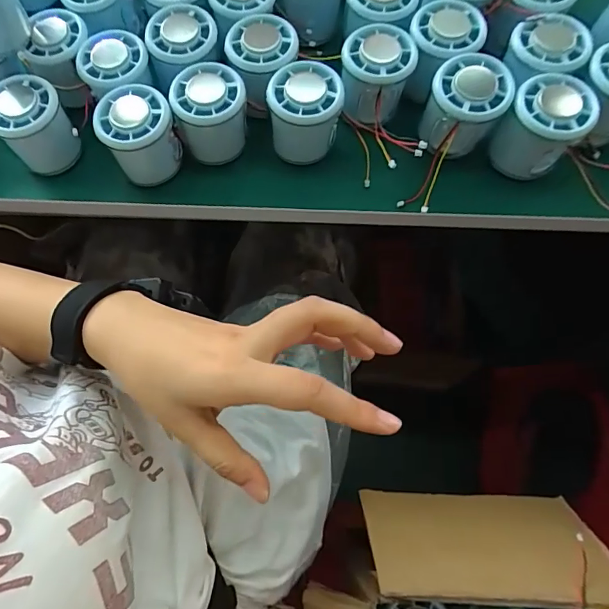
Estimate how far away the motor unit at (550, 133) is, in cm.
34.6
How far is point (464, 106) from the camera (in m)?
0.325
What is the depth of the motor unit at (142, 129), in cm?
35.2
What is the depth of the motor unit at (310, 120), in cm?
35.3
